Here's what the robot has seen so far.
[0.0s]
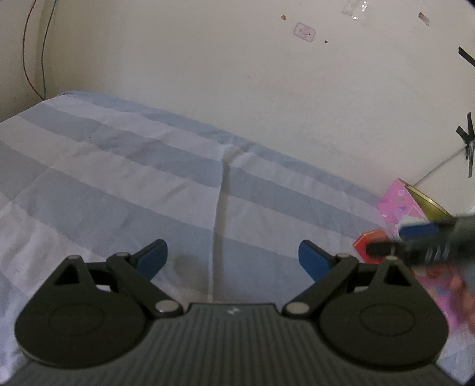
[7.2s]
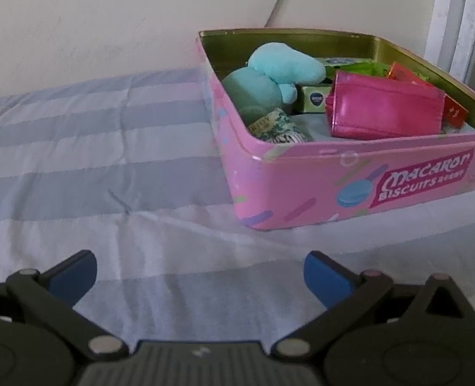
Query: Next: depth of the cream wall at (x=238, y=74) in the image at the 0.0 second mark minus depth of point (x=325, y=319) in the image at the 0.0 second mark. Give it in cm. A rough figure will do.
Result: ~28 cm
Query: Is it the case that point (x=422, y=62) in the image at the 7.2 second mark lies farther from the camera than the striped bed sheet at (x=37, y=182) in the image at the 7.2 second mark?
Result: yes
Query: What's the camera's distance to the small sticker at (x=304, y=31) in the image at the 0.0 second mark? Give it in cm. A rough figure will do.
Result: ~27 cm
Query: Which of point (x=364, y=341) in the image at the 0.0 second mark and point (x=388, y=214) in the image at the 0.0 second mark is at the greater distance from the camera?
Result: point (x=388, y=214) in the image at the 0.0 second mark
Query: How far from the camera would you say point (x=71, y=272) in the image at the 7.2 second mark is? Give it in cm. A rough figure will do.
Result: ~10 cm
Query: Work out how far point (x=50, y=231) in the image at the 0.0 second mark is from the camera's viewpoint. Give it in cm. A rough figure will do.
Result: ~13 cm
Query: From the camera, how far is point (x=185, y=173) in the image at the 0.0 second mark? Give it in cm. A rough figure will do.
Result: ~25 cm
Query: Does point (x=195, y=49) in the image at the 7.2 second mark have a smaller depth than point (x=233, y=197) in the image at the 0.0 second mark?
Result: no
